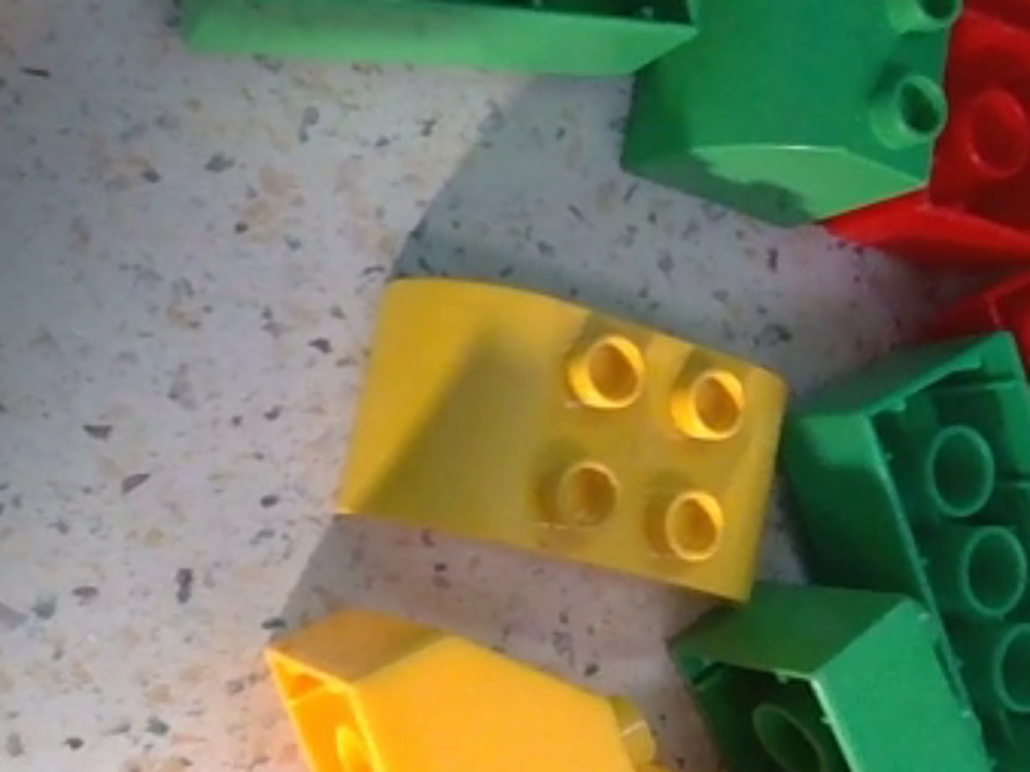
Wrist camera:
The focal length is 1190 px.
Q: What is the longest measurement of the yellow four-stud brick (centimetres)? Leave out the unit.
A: 5.8
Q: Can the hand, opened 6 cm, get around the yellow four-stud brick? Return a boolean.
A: True
